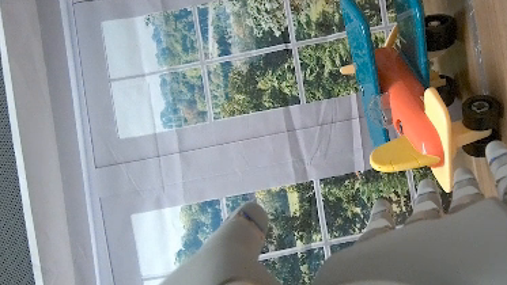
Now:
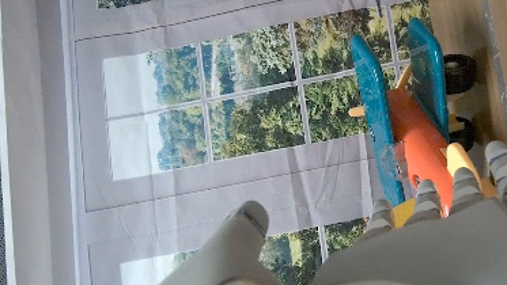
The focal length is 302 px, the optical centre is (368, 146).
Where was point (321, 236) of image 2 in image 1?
[316, 189]
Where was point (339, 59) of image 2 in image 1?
[331, 22]
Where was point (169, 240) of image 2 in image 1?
[175, 193]
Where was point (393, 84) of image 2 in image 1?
[382, 45]
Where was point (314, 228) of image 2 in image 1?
[310, 182]
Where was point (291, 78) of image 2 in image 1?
[286, 40]
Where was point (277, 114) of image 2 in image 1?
[273, 76]
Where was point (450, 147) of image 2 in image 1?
[427, 91]
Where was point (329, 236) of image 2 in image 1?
[324, 189]
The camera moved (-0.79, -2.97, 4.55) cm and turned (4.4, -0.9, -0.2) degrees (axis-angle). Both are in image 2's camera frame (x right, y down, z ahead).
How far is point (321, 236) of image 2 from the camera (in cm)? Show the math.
Match in image 1: (316, 189)
Lens distortion: small, but non-square pixels can throw off triangulation
Depth ≈ 58.6 cm
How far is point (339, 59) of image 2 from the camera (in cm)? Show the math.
Match in image 1: (331, 22)
Lens distortion: small, but non-square pixels can throw off triangulation
Depth ≈ 61.2 cm
